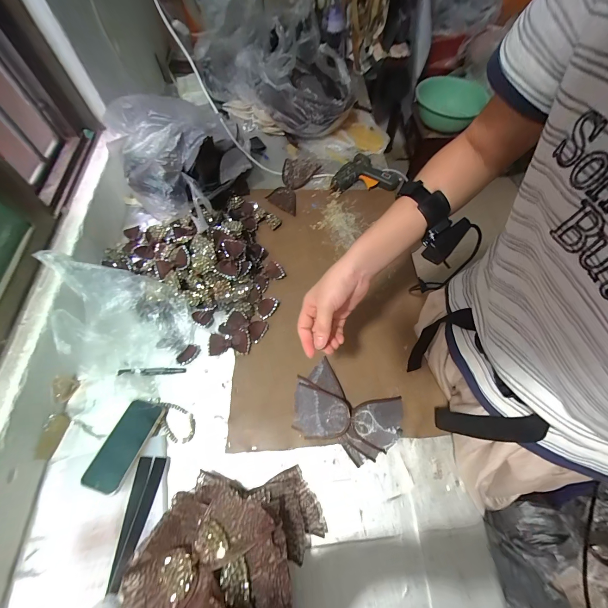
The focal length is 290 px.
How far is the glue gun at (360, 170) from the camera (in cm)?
88.6
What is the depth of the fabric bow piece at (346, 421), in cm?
57.1
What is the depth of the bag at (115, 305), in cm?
61.9
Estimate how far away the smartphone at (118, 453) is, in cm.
53.3
